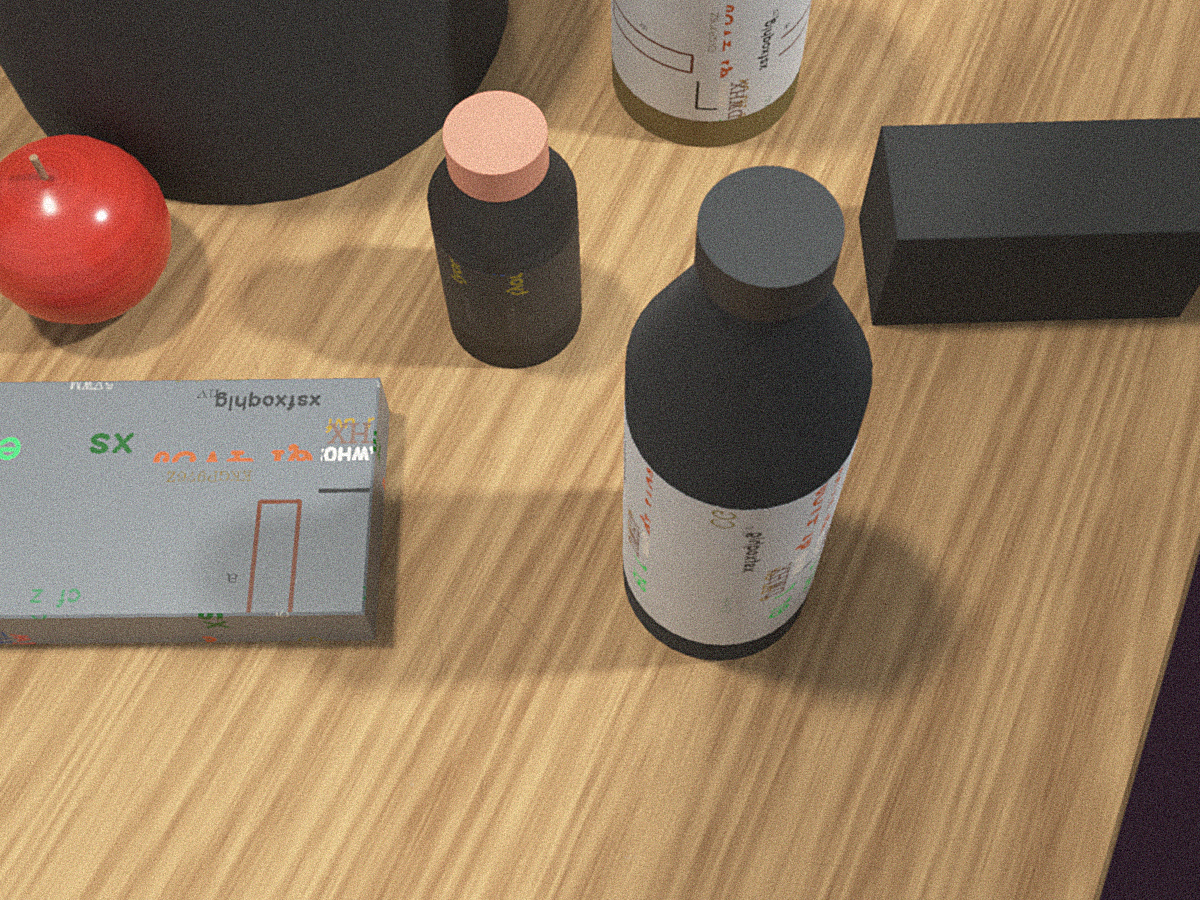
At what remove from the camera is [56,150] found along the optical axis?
478 mm

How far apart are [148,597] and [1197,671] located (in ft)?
2.549

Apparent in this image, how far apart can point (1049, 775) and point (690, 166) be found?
244mm

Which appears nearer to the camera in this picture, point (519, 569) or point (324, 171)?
point (519, 569)

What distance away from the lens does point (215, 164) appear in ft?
1.685

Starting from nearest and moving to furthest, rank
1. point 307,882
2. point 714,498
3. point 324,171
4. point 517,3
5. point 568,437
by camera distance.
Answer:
point 714,498, point 307,882, point 568,437, point 324,171, point 517,3

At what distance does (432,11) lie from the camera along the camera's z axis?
1.634ft

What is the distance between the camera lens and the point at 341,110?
50.4cm

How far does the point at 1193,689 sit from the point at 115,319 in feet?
2.502

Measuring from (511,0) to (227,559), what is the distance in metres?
0.256

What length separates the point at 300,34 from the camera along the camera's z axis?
1.527 ft

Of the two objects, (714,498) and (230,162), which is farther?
(230,162)

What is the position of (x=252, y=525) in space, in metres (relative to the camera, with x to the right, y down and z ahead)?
(-0.105, 0.023, 0.453)

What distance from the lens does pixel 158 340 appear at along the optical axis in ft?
1.676

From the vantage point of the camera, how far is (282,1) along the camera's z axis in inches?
17.75

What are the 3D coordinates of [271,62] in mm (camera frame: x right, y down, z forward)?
(-104, -122, 472)

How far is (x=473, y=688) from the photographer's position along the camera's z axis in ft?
1.491
